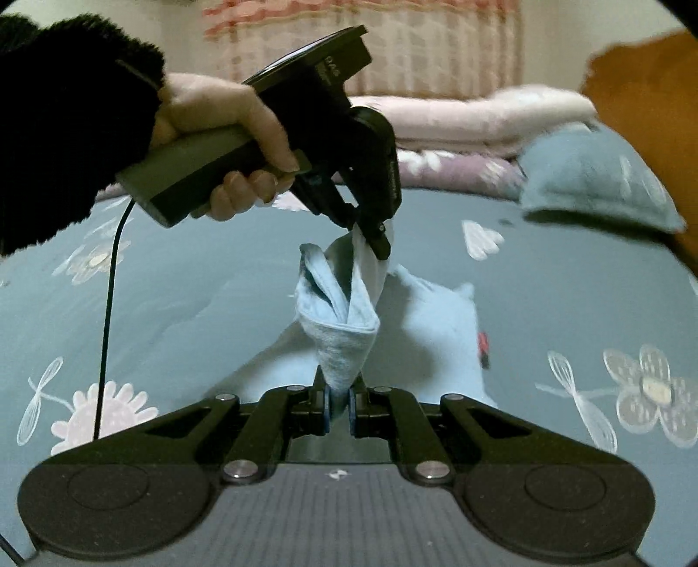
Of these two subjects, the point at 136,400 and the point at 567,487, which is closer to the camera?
the point at 567,487

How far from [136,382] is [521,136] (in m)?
0.870

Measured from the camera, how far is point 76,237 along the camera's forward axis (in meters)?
0.712

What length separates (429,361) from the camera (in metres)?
0.288

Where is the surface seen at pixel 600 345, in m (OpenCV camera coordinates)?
(0.301, 0.054, 0.282)

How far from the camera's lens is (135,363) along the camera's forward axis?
1.015ft

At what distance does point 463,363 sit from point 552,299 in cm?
18.9

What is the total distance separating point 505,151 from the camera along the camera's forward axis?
65.1cm

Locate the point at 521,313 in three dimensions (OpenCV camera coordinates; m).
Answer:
(0.217, 0.017, 0.342)

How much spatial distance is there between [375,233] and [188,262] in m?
0.366

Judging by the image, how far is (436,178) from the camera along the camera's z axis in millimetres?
699

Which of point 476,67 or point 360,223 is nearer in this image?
point 360,223

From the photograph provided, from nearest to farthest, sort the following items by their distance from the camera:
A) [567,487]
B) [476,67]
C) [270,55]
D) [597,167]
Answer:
[567,487]
[597,167]
[476,67]
[270,55]

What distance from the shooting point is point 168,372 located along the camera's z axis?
29.9cm

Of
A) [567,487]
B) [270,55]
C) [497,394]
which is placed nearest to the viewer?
[567,487]

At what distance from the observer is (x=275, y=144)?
171 mm

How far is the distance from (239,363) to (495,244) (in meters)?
0.419

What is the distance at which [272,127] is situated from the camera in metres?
0.164

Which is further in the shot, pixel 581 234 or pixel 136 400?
pixel 581 234

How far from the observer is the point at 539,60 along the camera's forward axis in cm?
140.1

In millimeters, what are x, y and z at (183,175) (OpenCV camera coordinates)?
(-81, -65, 148)

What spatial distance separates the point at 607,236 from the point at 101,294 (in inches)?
38.13

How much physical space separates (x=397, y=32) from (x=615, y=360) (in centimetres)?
225.3
